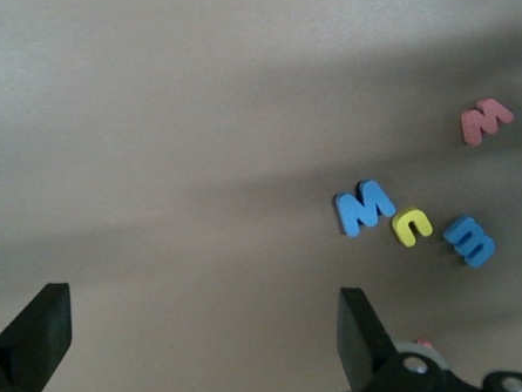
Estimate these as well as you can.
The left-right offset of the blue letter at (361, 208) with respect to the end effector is 101 mm right.
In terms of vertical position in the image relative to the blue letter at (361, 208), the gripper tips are further down.
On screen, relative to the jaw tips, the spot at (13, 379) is lower.
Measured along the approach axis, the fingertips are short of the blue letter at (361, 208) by 158 mm.
